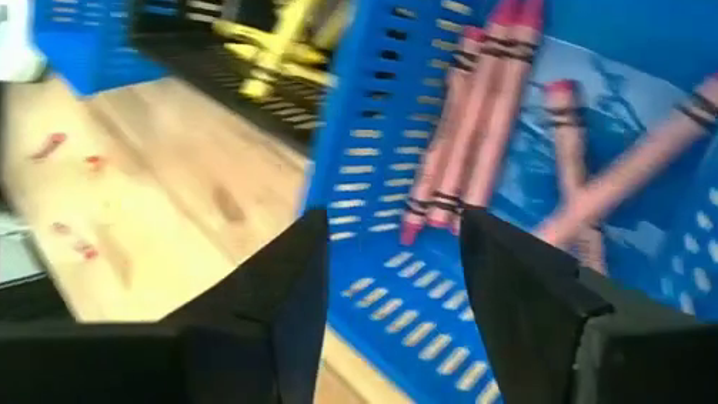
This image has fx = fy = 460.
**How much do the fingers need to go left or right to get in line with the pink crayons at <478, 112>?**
right: 3.2 centimetres

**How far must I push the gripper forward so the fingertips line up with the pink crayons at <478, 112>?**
6.3 centimetres

